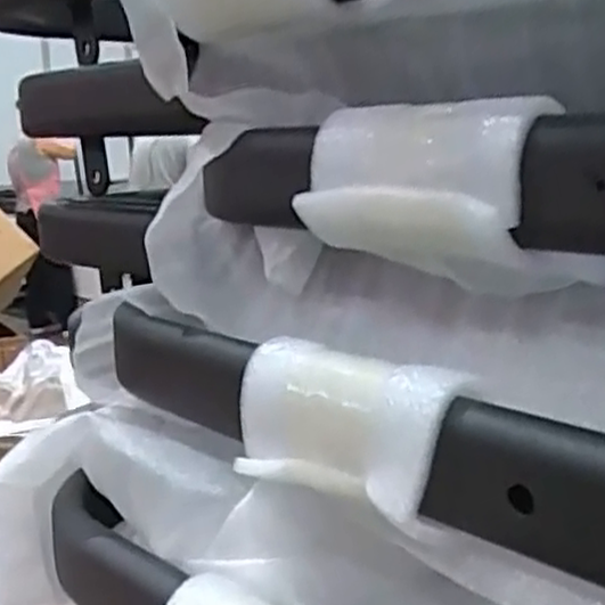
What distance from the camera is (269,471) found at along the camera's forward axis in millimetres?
292

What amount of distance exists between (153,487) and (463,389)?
0.147 m

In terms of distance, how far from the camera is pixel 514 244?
0.261 m

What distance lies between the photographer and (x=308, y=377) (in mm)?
289

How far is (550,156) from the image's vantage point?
0.814ft

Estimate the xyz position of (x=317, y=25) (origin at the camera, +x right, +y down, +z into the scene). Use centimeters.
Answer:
(0.5, -10.2, 31.6)

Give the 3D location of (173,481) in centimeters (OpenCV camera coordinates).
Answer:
(-5.1, 7.1, 33.2)

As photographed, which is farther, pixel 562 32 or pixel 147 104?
pixel 147 104

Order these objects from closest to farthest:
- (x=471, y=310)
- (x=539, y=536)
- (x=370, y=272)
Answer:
(x=539, y=536) → (x=471, y=310) → (x=370, y=272)

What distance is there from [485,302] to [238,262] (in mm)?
142

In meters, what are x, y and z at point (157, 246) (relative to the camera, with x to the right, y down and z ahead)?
(-0.062, -0.024, 0.358)

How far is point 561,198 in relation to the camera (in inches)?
9.55

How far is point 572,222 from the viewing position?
0.244m

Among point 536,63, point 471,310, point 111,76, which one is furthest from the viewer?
point 111,76

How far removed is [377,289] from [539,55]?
11.1cm

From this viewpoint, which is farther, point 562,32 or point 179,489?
point 179,489

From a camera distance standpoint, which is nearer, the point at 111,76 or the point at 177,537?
the point at 177,537

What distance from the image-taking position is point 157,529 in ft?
1.104

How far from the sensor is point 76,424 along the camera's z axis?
0.348 m

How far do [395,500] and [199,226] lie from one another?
22.6cm

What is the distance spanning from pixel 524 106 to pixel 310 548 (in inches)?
7.23

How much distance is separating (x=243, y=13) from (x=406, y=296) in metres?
0.127

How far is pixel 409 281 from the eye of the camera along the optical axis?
0.335 meters
